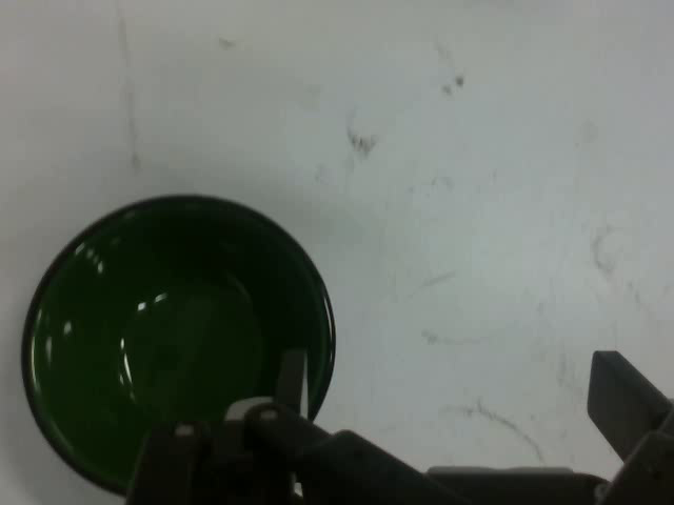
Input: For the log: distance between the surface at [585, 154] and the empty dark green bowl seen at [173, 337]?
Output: 297 mm.
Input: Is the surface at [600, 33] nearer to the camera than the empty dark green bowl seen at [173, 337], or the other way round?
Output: The empty dark green bowl seen at [173, 337].
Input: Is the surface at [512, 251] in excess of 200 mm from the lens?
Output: Yes.
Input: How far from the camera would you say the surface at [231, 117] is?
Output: 418 mm.
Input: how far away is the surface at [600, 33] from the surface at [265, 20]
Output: 241 mm.
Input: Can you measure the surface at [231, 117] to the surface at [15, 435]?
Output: 228 mm.
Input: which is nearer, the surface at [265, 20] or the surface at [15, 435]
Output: The surface at [15, 435].
